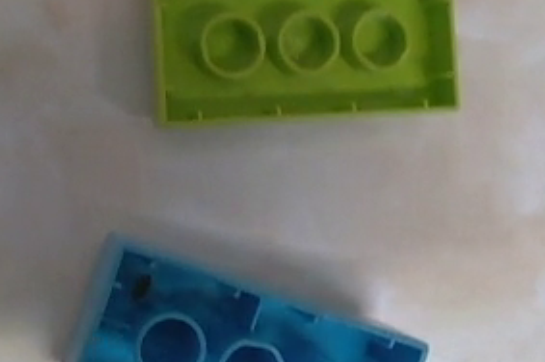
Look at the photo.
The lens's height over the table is 15.8 centimetres.
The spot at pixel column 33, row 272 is 0.0 centimetres above the table.
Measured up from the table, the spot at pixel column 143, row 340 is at 1.5 centimetres.
